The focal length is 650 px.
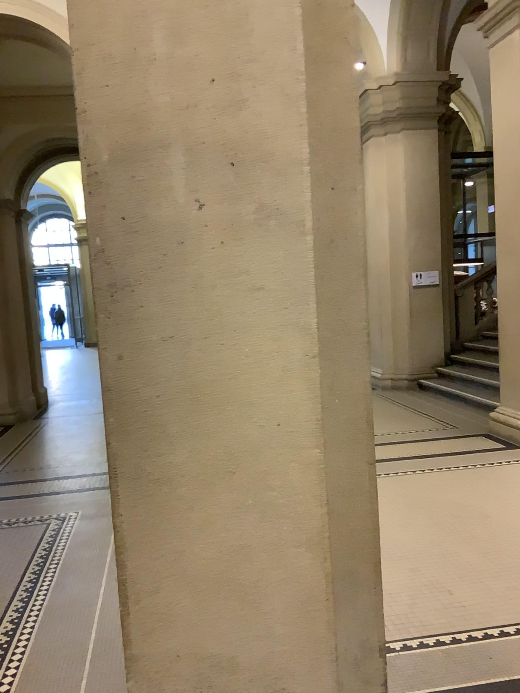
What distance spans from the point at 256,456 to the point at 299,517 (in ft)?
0.63

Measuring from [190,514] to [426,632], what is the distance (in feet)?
6.21

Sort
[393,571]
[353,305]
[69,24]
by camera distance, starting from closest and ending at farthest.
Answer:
1. [69,24]
2. [353,305]
3. [393,571]

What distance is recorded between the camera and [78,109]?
1483mm

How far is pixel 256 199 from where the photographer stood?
1.55 m

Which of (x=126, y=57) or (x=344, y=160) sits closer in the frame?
(x=126, y=57)

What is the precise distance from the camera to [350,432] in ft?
5.81

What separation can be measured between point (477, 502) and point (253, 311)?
3.57 m

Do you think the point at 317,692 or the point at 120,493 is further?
the point at 317,692

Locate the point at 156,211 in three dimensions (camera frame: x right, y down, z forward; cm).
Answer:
(-24, -32, 152)

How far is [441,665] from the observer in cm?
271

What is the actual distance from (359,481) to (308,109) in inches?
40.0

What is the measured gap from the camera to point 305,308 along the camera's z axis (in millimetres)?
1590

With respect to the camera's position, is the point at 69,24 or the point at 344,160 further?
the point at 344,160

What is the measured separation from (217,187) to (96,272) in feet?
1.17

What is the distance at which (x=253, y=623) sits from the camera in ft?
5.34

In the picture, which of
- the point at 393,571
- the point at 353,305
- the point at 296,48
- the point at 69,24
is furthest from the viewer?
the point at 393,571

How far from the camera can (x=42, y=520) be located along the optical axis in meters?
4.75

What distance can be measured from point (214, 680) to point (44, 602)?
2.25 meters

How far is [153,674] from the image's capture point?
160cm

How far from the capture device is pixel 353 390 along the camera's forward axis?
5.82 feet

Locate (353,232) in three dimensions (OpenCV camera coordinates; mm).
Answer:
(252, -305, 1739)

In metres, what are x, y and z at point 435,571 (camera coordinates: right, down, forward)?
(0.97, 1.25, 3.58)
